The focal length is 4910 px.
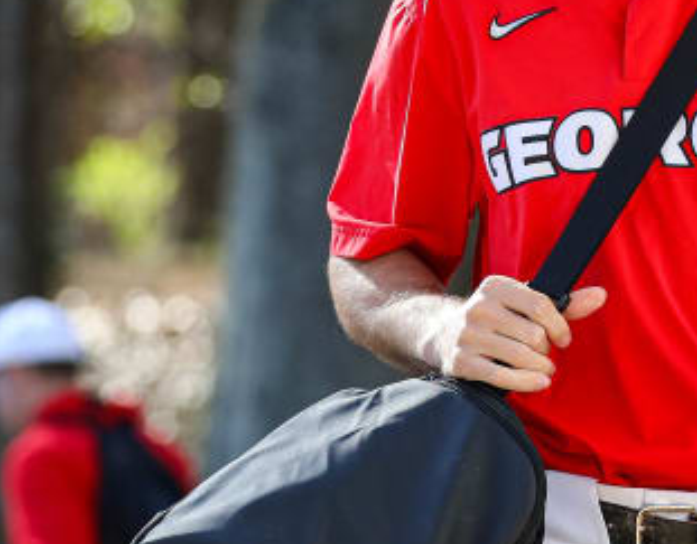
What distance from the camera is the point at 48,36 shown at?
1059 inches

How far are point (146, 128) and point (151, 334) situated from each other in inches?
584

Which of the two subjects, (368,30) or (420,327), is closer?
(420,327)

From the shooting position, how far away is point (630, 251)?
20.9 ft

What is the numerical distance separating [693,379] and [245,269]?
53.0 feet

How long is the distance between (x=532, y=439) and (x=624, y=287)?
0.23 metres

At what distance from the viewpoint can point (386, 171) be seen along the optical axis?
6.75 meters

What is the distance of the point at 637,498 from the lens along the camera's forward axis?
20.7 feet

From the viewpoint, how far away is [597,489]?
251 inches

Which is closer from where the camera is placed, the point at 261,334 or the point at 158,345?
the point at 261,334

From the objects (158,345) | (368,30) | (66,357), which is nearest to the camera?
(66,357)

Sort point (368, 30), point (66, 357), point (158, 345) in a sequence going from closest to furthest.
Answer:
point (66, 357)
point (368, 30)
point (158, 345)

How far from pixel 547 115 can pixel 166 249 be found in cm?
4330

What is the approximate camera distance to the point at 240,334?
2247 cm

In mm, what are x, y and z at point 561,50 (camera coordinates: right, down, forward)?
(279, -291, 6430)

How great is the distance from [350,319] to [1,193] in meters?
13.0

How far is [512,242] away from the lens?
21.2ft

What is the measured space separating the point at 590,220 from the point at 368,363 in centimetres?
1577

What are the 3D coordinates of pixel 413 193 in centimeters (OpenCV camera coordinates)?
(9, -11, 671)

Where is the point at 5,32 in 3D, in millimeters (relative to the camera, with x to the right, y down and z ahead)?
(-1373, -960, 19715)

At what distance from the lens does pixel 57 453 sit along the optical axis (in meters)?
13.6

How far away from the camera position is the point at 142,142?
58183 mm

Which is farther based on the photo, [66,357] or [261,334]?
[261,334]
